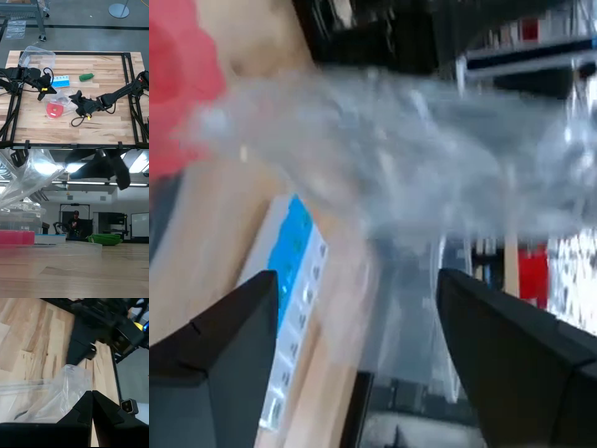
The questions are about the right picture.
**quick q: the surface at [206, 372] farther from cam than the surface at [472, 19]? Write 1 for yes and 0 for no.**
0

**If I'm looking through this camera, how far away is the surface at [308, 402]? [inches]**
17.5 inches

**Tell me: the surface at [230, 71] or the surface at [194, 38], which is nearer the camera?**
the surface at [194, 38]

